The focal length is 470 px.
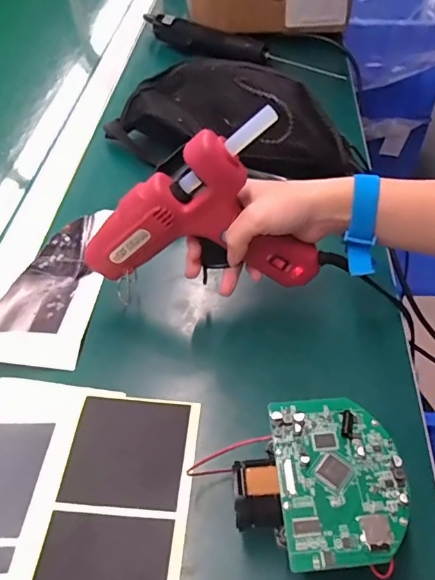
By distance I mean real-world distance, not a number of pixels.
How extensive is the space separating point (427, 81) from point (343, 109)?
0.828 meters

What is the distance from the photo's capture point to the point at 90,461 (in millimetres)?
326

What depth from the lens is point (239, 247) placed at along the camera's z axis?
349 millimetres

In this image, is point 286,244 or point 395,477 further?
point 286,244

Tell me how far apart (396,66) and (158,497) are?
1435 millimetres

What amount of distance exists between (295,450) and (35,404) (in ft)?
0.675

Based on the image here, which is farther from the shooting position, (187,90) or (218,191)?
(187,90)

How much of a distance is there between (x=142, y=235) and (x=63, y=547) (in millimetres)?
216

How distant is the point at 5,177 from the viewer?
57.3cm

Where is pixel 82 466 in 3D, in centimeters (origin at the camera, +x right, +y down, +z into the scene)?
(-9.2, 12.3, 32.2)

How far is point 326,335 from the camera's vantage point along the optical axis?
0.442 meters

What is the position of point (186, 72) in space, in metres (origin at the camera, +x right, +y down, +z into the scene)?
(-0.033, -0.247, 0.558)

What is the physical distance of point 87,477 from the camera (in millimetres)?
317

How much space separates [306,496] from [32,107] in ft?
2.161

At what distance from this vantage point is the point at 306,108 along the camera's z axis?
20.37 inches

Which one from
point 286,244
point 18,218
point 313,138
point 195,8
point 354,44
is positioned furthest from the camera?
point 354,44

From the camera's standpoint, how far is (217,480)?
0.318m

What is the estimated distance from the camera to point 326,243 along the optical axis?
0.391m

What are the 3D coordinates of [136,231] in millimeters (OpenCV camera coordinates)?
(-59, -42, 356)

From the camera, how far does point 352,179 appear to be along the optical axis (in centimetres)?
34.6

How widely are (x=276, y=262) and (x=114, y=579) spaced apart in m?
0.248

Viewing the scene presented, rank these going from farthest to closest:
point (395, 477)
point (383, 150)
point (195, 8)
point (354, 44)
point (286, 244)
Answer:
point (383, 150), point (354, 44), point (195, 8), point (286, 244), point (395, 477)

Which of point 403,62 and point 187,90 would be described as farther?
point 403,62
